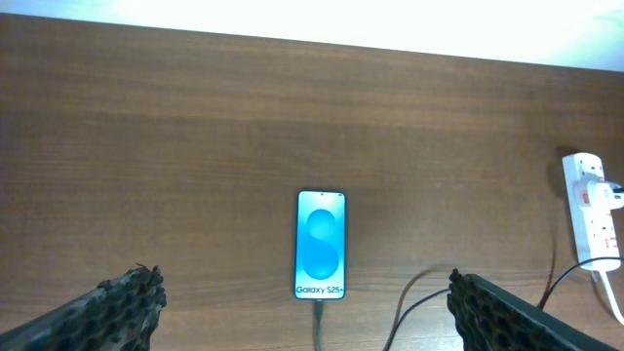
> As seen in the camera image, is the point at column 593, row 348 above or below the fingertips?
below
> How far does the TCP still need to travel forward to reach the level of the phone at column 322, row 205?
34.7 centimeters
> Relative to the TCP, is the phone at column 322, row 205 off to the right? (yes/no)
yes
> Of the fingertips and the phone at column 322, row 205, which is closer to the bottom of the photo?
the fingertips
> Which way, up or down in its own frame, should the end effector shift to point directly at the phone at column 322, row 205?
down
